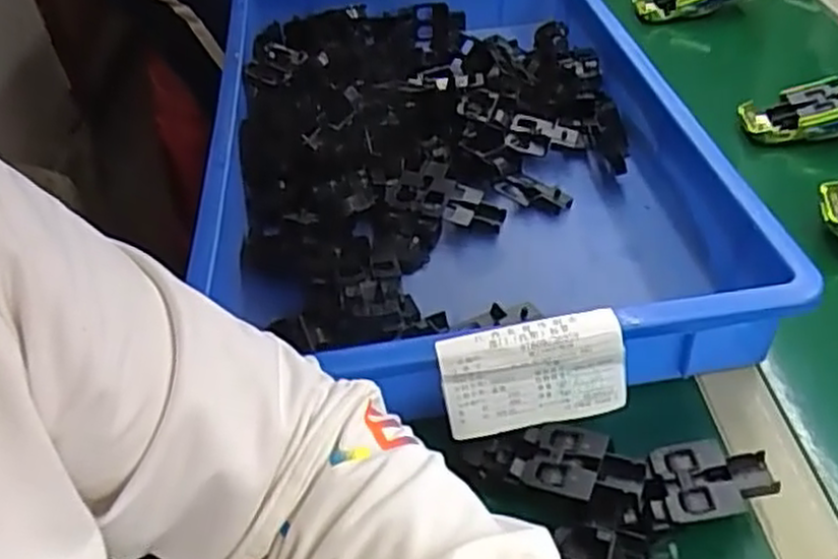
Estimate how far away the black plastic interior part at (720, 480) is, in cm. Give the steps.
Edge pixels: (643, 506), (780, 482)
True span ≈ 7.3 cm
Apparent span = √((780 - 643)² + (506 - 482)²) = 139 px
Focal length ≈ 770 px
Distance from the camera = focal length · true span / apparent span = 770 · 7.3 / 139 = 40.4 cm
